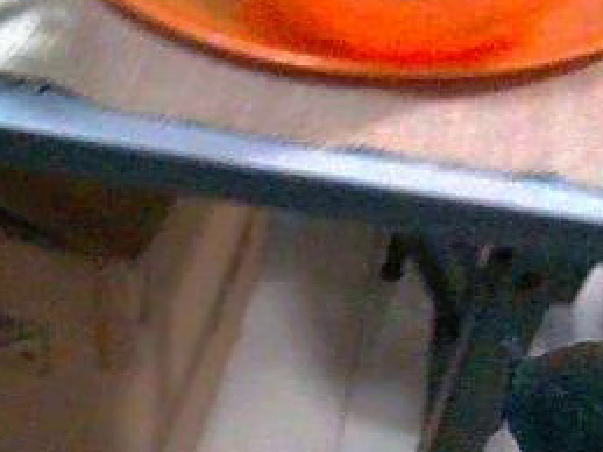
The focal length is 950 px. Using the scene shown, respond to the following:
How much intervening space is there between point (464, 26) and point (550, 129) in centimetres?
3.5

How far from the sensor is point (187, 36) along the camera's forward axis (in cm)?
27.7

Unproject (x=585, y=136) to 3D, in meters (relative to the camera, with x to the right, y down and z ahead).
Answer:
(0.071, -0.022, 0.260)

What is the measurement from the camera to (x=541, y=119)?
26.3cm

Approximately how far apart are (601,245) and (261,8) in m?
0.114

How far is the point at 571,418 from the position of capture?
9.0 centimetres

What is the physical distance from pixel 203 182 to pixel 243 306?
0.737m

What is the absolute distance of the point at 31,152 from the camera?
254 millimetres

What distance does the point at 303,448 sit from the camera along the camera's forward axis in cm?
94.7

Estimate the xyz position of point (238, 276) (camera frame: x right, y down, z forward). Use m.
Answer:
(-0.061, 0.048, 0.896)

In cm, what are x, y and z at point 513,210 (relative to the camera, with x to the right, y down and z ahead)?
(5.1, -0.3, 24.5)

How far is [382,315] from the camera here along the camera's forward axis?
1061 mm

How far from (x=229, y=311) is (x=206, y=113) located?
0.657 m

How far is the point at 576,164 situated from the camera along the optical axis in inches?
9.94

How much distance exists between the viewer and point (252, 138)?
0.253 metres

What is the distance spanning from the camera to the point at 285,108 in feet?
0.850

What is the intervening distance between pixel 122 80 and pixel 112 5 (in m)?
0.036
